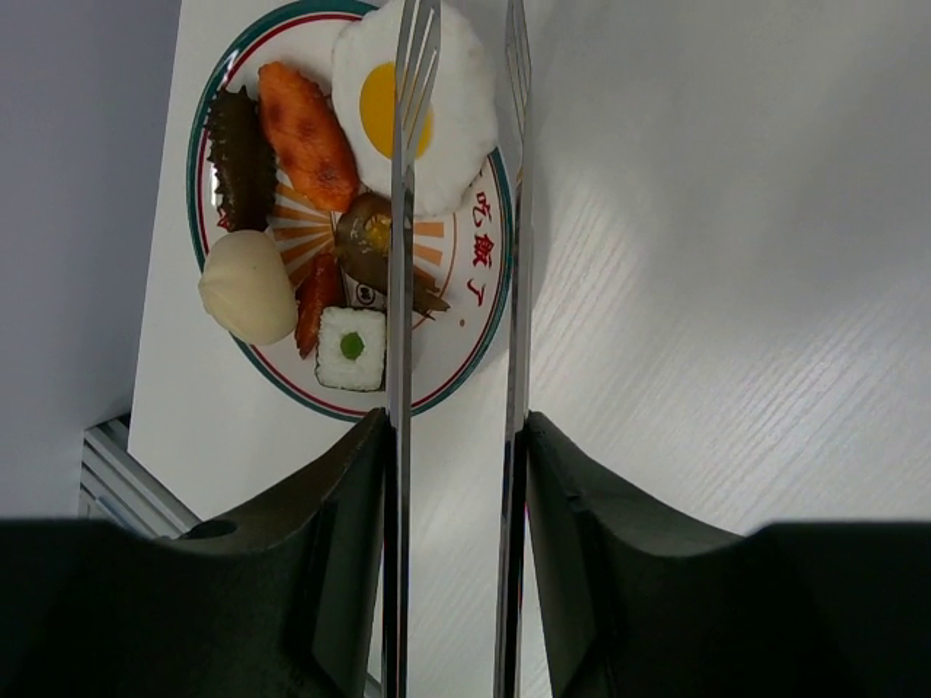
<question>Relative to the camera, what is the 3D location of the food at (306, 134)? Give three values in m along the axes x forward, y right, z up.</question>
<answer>(0.263, -0.075, 0.102)</answer>
